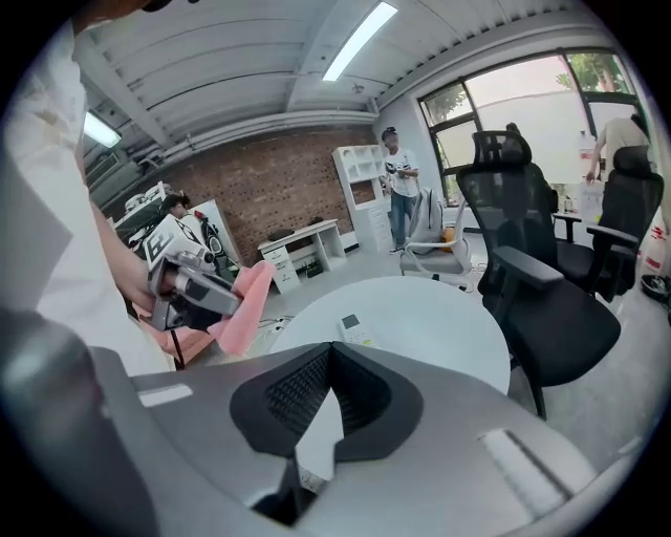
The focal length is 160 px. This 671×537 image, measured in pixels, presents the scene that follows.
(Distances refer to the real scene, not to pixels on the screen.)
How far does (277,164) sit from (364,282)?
8.343 ft

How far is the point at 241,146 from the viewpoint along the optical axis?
6.151ft

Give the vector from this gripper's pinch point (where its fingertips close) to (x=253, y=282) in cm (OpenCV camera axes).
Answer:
(-9.4, -3.0, 7.8)

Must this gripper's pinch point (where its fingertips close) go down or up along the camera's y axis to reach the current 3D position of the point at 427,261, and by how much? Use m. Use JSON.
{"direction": "up", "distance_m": 0.070}

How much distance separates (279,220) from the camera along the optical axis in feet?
7.826

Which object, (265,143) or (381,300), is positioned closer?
(381,300)

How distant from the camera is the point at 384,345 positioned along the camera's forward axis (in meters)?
0.265

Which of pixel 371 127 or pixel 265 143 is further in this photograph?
pixel 371 127

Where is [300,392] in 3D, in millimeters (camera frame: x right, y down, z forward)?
(-18, 70, 71)

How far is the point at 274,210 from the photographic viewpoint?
232.1cm

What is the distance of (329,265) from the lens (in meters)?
2.351

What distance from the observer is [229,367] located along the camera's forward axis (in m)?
0.061

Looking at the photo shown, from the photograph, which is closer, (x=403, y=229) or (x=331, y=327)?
(x=331, y=327)

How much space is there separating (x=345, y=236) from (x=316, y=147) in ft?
5.503

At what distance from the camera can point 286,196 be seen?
2.351m

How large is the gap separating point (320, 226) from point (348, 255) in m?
0.885

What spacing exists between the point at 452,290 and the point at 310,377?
384mm

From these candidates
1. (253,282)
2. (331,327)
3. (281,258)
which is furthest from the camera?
(281,258)

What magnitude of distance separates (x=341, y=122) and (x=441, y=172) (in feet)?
6.572

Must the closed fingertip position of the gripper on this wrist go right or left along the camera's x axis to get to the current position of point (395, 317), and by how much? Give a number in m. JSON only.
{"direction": "right", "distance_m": 0.141}

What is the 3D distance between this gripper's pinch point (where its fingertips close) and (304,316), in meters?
0.347

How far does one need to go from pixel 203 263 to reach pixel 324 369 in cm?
23.9

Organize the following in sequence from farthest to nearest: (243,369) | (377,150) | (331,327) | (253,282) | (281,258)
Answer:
(377,150) → (281,258) → (331,327) → (253,282) → (243,369)

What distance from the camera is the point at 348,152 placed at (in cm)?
242.6

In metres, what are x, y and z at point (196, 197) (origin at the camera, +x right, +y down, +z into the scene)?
(-2.010, -0.977, 1.776)

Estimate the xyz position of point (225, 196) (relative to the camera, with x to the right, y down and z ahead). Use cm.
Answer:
(-159.7, -100.3, 196.8)

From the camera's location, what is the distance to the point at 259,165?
206.4 cm
